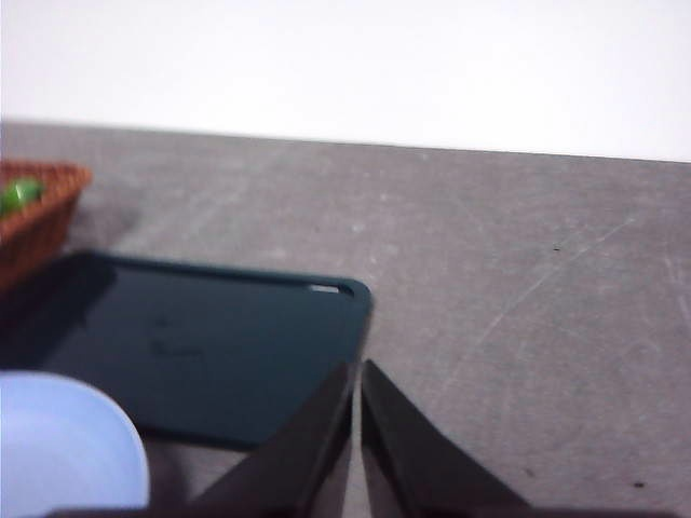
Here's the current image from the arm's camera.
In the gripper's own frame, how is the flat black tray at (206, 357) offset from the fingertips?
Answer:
left: 9.5 centimetres, then down: 10.1 centimetres, then forward: 16.4 centimetres
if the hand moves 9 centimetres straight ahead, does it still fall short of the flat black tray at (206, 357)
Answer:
yes
